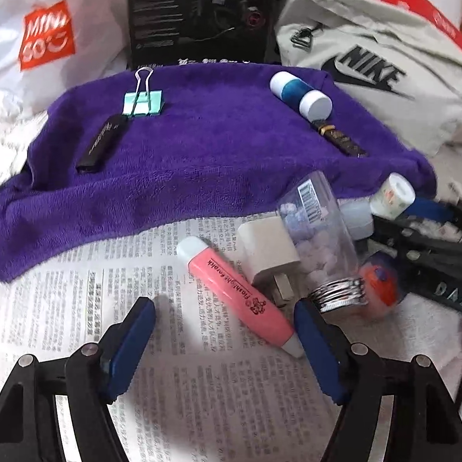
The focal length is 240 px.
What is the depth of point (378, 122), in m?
0.192
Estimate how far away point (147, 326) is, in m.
0.099
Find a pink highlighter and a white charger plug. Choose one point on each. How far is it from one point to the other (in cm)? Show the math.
Pink highlighter: at (241, 292), depth: about 11.6 cm
White charger plug: at (268, 253), depth: about 11.5 cm
Offset across the image: about 2.3 cm
Depth offset = 11.6 - 11.5 = 0.1 cm
Distance = sqrt(offset across the image^2 + depth offset^2) = sqrt(2.3^2 + 0.1^2) = 2.3 cm
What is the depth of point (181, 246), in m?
0.129
